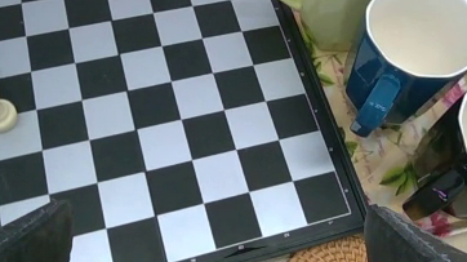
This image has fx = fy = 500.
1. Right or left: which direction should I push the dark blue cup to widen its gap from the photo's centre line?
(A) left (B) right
B
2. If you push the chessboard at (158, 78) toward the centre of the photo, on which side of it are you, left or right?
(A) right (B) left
B
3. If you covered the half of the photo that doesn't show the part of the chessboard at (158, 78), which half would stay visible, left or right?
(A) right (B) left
B
